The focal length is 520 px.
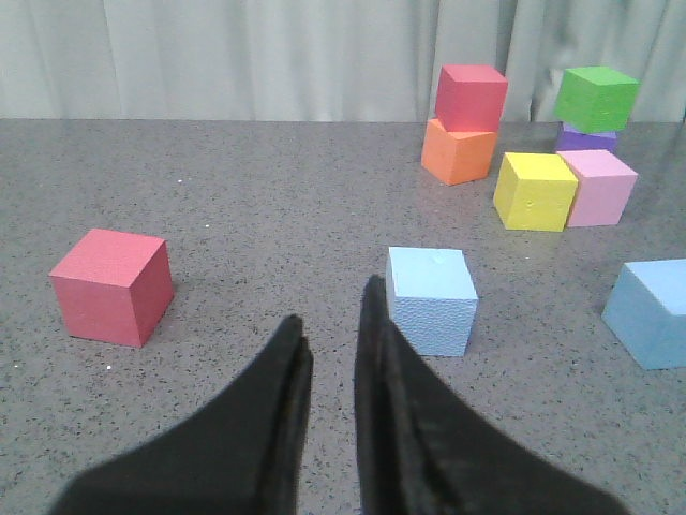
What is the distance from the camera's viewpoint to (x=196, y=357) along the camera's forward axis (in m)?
0.40

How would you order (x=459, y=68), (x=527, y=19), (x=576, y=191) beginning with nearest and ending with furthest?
(x=576, y=191) < (x=459, y=68) < (x=527, y=19)

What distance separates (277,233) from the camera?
1.756 feet

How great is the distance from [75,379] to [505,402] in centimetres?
30.4

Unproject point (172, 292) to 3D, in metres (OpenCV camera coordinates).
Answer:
(-0.145, 0.049, 0.444)

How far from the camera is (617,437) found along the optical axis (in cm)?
35.6

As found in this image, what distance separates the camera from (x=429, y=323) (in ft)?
1.27

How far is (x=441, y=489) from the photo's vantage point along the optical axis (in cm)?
6.3

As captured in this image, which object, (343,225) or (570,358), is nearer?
(570,358)

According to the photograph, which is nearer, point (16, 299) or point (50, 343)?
point (50, 343)

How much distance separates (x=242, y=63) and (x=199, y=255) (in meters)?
0.34

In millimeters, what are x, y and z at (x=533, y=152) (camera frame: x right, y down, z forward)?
(259, -110, 723)

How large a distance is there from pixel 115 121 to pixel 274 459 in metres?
0.76

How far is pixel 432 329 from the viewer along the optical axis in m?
0.39

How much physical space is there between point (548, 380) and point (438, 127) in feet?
1.09

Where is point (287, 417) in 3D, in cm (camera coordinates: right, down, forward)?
(-1.0, 3.1, 9.0)

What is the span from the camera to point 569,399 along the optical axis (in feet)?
1.25

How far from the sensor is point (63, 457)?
0.33 metres

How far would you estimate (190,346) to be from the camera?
1.328ft

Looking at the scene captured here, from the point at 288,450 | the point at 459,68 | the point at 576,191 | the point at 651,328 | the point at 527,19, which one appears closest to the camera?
the point at 288,450

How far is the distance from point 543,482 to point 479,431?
1.3 centimetres

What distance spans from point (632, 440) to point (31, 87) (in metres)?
0.79

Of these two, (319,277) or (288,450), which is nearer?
(288,450)
